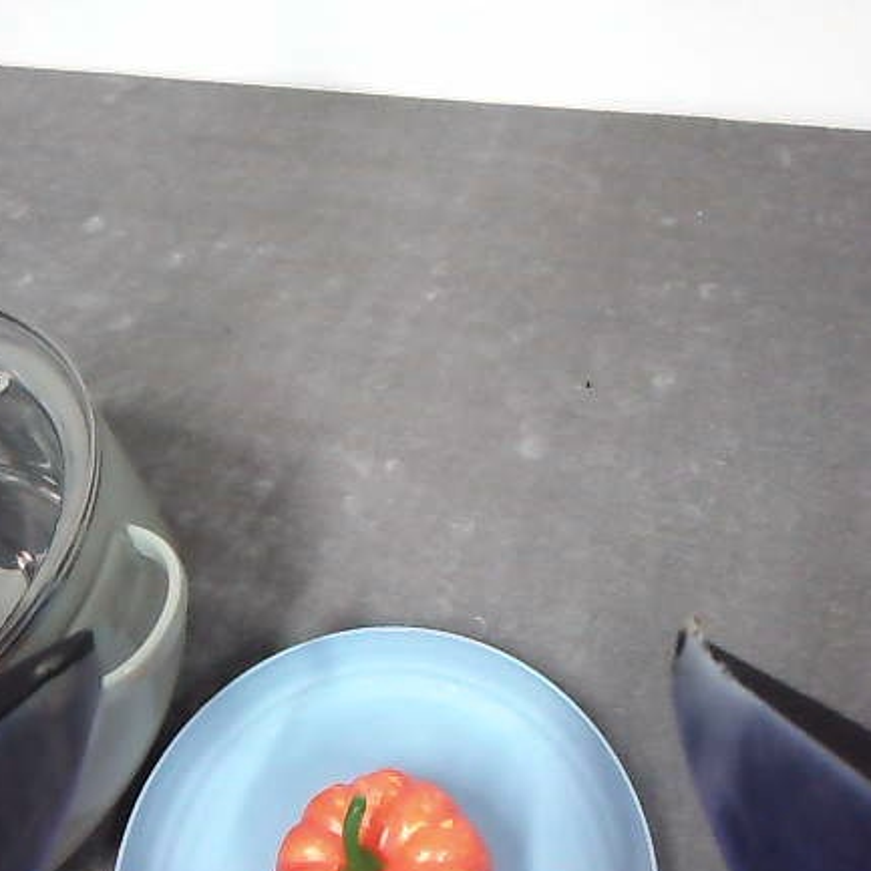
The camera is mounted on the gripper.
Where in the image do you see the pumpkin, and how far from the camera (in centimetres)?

column 383, row 861, 31 cm

